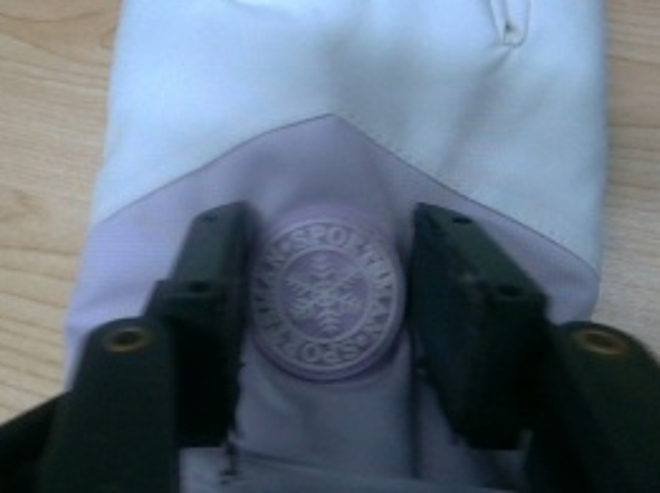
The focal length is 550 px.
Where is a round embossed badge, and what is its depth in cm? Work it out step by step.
Position in the image: (324, 286)
Edge pixels: (327, 208), (327, 380)
Span in pixels = 380 - 208 = 172 px
Real span: about 2.8 cm
Depth = focal length * real span / span in pixels = 550 * 2.8 / 172 = 9.0 cm
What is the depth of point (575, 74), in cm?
9.4
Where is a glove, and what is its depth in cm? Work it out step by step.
Position in the image: (360, 69)
Edge pixels: (106, 146), (601, 222)
Span in pixels = sqrt((601 - 106)^2 + (222 - 146)^2) = 501 px
Real span: about 9.1 cm
Depth = focal length * real span / span in pixels = 550 * 9.1 / 501 = 10.0 cm
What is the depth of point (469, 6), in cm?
9.7
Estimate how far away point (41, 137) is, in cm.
15.4
